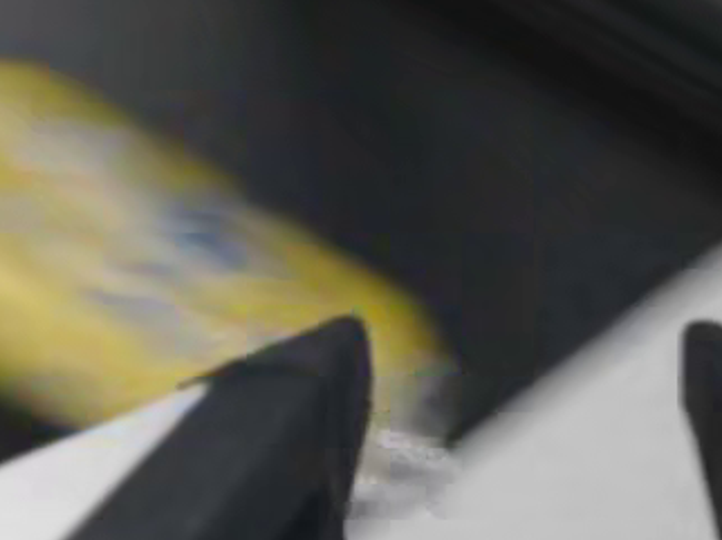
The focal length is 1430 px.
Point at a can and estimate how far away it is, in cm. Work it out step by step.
Pixel: (88, 283)
Edges: (41, 415), (199, 160)
Size in pixels = sqrt((199 - 41)**2 + (415 - 160)**2) = 300 px
True size ~ 6.8 cm
Distance from the camera = focal length * true size / size in pixels = 1430 * 6.8 / 300 = 32.4 cm
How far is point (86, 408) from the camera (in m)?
0.300
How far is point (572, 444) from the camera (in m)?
0.356
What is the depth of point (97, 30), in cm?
39.9
